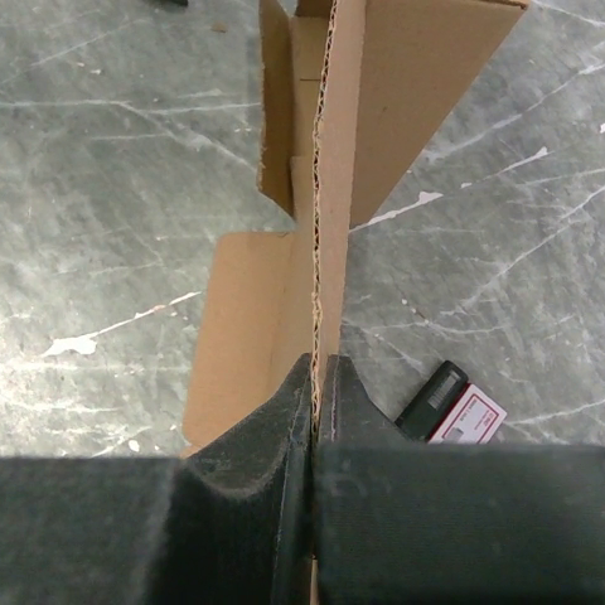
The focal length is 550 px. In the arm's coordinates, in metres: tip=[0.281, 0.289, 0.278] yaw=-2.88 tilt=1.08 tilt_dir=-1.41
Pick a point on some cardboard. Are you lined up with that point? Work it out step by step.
Cardboard: at (392, 78)
Going straight down, the gripper lands at: (279, 395)
Error right in the image ≈ 0.032 m
Error up in the image ≈ 0.121 m
Image right, in the arm's axes = (cos(yaw), sin(yaw)) = (cos(-2.88), sin(-2.88)) = (-0.966, -0.259)
Image up, in the arm's axes = (-sin(yaw), cos(yaw)) = (0.259, -0.966)
Move = error right × image right + error up × image up = 0.032 × (-0.966, -0.259) + 0.121 × (0.259, -0.966) = (0.000, -0.125) m
Goal = tip + move = (0.281, 0.289) + (0.000, -0.125) = (0.281, 0.164) m
Length of the move = √(0.000² + (-0.125)²) = 0.125 m
Lined up (within 0.02 m)? 0.125 ≥ 0.02, so no
